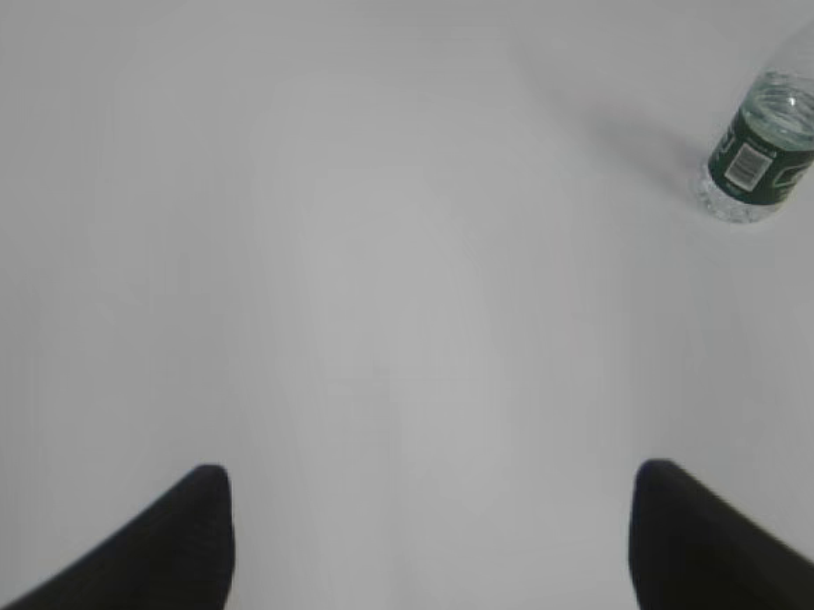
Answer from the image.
Determine the left-right offset of the bottle from the fingertips.
right by 226 mm
Distance the end effector must still advance to come level with the bottle?
338 mm
To point my fingers straight at the bottle, up or down in my image?
up
